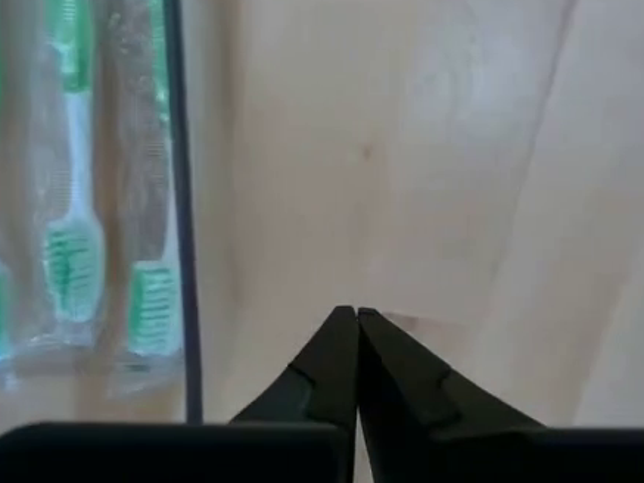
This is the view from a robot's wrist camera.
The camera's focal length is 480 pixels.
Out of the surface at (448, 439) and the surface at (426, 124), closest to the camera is the surface at (448, 439).
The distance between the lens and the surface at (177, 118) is 0.138 m.
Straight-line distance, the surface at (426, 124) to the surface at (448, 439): 0.106 m.
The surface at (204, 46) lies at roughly 0.135 m from the camera.
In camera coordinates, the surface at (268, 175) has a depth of 0.145 m.
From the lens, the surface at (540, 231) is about 0.152 m away.
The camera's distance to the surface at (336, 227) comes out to 0.150 m.
